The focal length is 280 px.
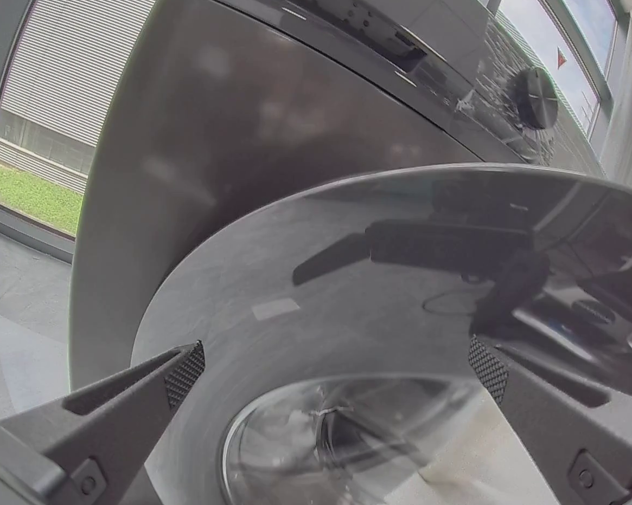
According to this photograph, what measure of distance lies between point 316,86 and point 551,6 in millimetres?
1813

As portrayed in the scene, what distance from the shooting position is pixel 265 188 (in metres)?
0.179

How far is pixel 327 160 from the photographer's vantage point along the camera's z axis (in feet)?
0.591

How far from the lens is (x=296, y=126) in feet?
0.539

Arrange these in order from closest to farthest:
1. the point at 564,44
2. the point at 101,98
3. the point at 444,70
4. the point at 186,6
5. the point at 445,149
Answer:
the point at 186,6 → the point at 444,70 → the point at 445,149 → the point at 101,98 → the point at 564,44

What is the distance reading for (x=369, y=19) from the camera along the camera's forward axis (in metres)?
0.138

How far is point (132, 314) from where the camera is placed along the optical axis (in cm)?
19.2

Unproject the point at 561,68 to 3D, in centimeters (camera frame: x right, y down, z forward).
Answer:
(143.1, -101.2, 104.8)

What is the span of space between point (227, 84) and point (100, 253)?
14.1cm

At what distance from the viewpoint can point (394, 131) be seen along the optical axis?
180mm

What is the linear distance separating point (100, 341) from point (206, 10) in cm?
25.0

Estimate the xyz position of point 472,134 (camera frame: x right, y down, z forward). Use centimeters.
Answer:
(12.5, -9.2, 19.2)

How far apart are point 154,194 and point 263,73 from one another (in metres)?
0.102

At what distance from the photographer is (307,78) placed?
151 mm

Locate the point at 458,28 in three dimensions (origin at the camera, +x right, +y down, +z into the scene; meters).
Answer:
(0.105, -0.161, 0.149)

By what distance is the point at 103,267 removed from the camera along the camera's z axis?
0.173 m

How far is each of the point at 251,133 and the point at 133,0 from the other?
36.93 inches

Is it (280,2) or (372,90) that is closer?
(280,2)

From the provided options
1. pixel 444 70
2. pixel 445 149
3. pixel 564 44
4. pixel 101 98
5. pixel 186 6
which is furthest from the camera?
pixel 564 44

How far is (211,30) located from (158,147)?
3.03 inches

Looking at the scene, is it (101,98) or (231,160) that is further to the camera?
(101,98)

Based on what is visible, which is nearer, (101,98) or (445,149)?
(445,149)

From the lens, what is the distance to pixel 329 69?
0.495 feet
